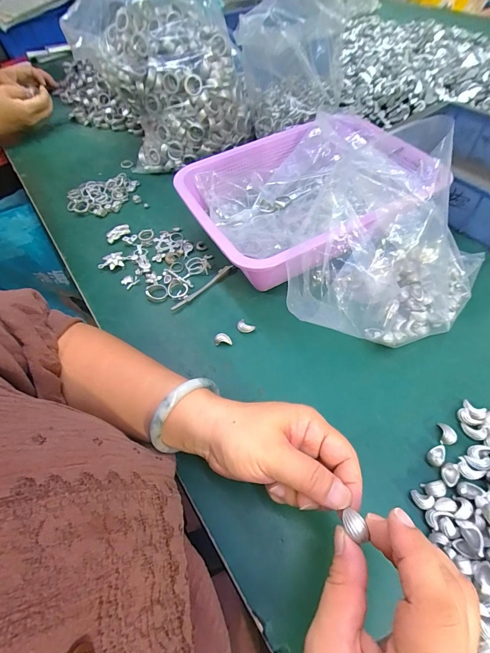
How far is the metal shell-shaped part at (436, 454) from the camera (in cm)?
27.9
